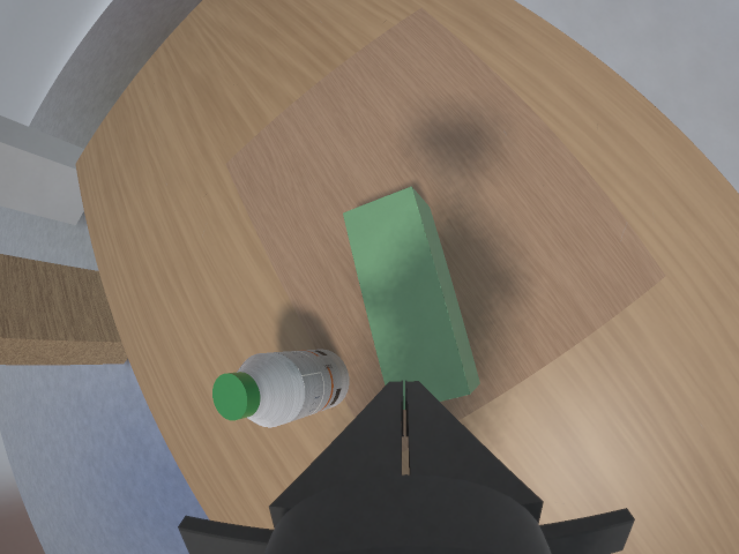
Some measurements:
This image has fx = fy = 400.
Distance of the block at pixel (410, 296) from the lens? 26.8cm
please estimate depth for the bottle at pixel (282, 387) 25.3cm
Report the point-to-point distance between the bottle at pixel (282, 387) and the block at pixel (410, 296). 10.4cm
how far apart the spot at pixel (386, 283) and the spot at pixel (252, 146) 24.3cm
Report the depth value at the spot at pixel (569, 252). 27.7cm
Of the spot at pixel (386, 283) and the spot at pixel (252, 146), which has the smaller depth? the spot at pixel (386, 283)
